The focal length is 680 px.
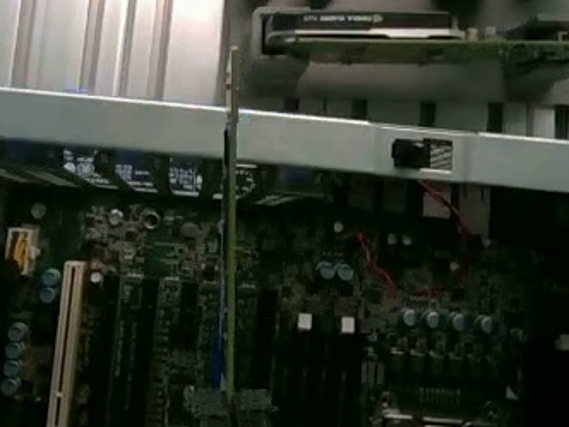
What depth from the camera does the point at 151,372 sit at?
35.5 centimetres

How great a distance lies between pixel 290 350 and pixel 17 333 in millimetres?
142

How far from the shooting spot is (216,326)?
1.181 feet

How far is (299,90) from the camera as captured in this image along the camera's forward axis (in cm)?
38.7

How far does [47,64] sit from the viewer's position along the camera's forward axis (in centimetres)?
36.8

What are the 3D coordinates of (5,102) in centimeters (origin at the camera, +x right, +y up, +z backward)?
(-8.9, 3.5, -20.5)

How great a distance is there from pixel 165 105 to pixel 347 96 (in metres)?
0.20

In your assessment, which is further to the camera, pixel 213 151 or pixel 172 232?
pixel 172 232

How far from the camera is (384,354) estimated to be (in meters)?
0.37

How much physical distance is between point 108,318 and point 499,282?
0.21m

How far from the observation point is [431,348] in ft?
1.24

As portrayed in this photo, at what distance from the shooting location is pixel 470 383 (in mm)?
379

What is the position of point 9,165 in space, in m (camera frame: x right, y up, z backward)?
(-0.106, 0.018, -0.250)

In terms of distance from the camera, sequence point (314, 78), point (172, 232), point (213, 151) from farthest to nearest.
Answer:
point (314, 78)
point (172, 232)
point (213, 151)

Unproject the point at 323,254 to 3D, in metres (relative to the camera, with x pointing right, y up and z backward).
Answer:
(0.020, -0.022, -0.371)

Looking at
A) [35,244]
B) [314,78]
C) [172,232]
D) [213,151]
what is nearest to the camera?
[213,151]

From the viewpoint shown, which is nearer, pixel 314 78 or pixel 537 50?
pixel 537 50

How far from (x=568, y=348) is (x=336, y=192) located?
14.0 centimetres

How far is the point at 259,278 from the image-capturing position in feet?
1.20

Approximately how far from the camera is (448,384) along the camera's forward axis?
1.239 ft

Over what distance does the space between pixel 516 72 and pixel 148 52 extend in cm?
20.8

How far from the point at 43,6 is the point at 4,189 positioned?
0.371 feet

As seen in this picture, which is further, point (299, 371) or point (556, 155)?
point (299, 371)
